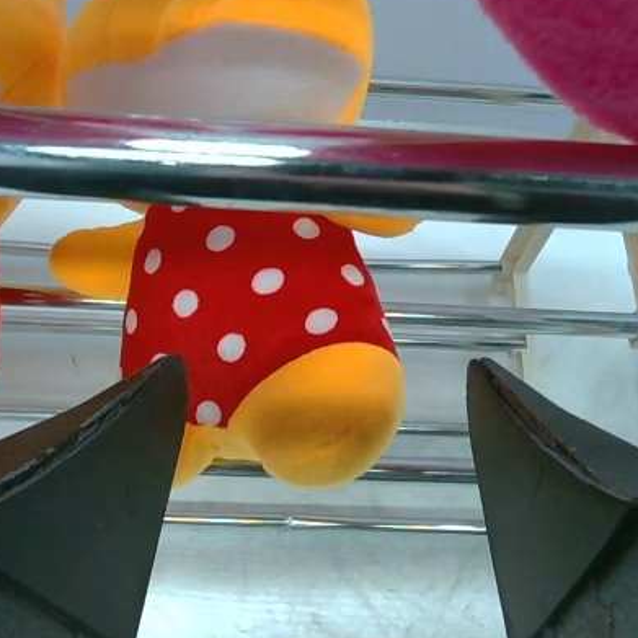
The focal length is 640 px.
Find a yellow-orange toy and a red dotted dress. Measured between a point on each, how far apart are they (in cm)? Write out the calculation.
Yellow-orange toy: at (225, 26), depth ≈ 17.4 cm
Red dotted dress: at (240, 292), depth ≈ 17.6 cm
Difference across the image ≈ 7.3 cm
Depth difference = 17.6 - 17.4 = 0.2 cm
Distance = sqrt(difference across the image^2 + depth difference^2) = sqrt(7.3^2 + 0.2^2) = 7.3 cm
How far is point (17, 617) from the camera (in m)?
0.074
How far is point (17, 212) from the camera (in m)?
0.460
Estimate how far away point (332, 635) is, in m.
0.358
